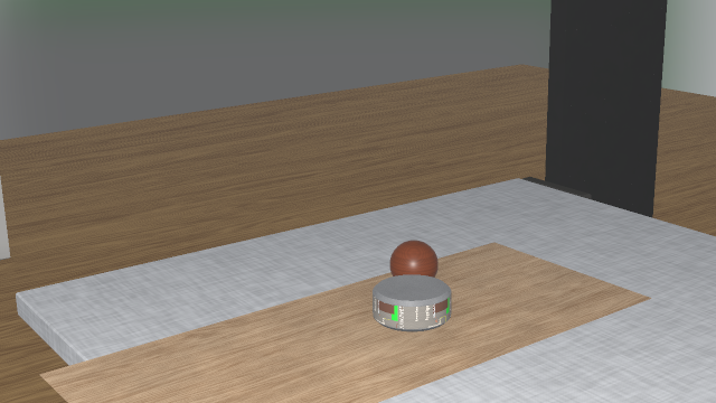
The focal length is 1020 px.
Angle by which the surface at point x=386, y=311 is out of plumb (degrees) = 0
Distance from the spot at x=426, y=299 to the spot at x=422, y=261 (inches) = 3.9
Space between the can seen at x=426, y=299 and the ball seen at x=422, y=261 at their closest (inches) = 0.7
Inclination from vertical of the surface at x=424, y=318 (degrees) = 0
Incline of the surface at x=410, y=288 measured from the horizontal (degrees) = 0
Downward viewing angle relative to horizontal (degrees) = 17
